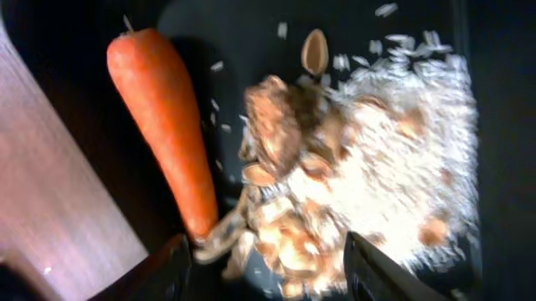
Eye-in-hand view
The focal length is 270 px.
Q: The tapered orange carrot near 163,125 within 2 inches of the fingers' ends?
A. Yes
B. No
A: B.
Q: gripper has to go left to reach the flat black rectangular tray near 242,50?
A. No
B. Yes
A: B.
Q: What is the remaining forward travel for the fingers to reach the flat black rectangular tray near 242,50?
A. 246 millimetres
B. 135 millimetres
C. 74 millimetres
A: C.
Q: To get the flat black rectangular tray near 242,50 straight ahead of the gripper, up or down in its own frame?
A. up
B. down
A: A.
